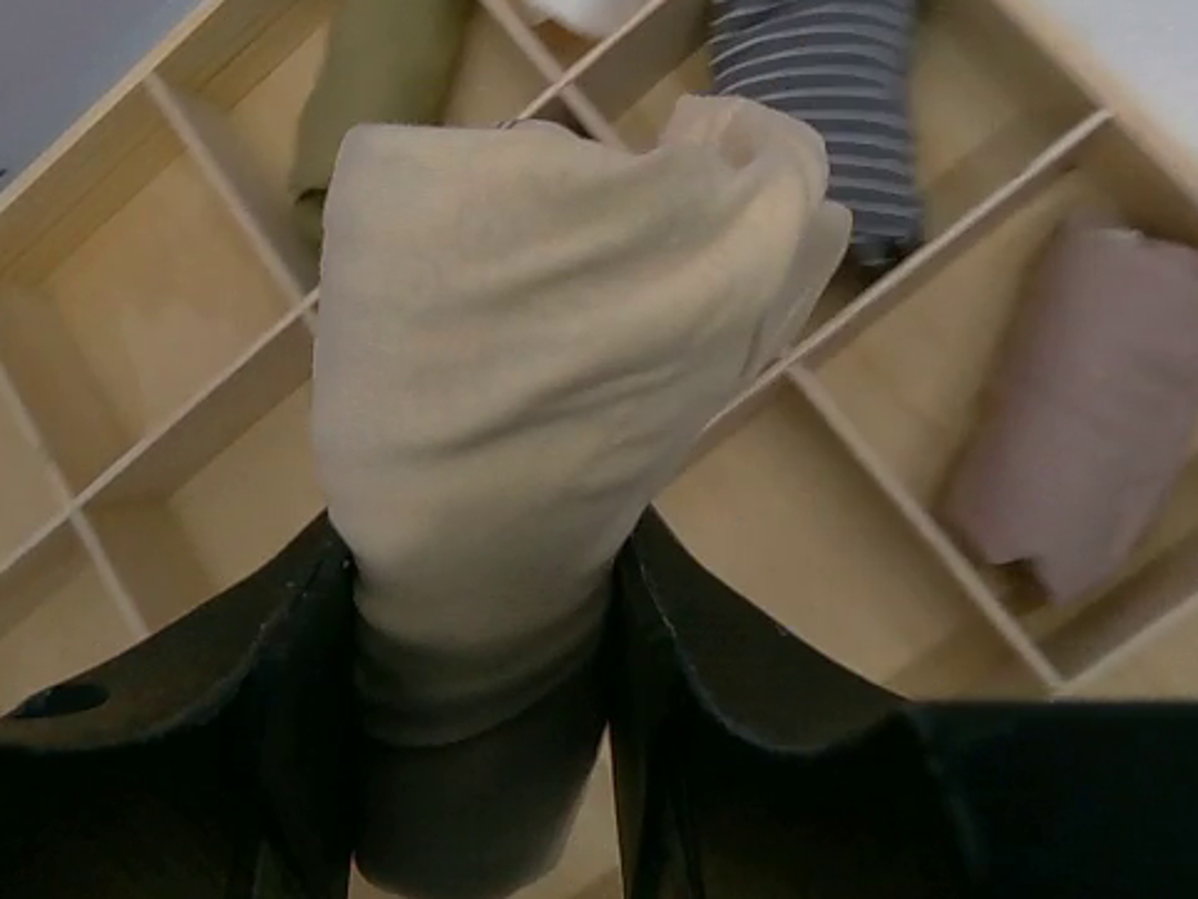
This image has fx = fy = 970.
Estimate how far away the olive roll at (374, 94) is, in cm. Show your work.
Real size ~ 4.2 cm
Opposite edges: (320, 76), (440, 116)
Apparent size = sqrt((440 - 320)**2 + (116 - 76)**2) = 126 px
Distance from the camera = focal length * real size / apparent size = 970 * 4.2 / 126 = 32.3 cm
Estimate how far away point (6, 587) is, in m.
0.345
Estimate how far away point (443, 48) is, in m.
0.334
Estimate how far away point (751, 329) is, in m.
0.101
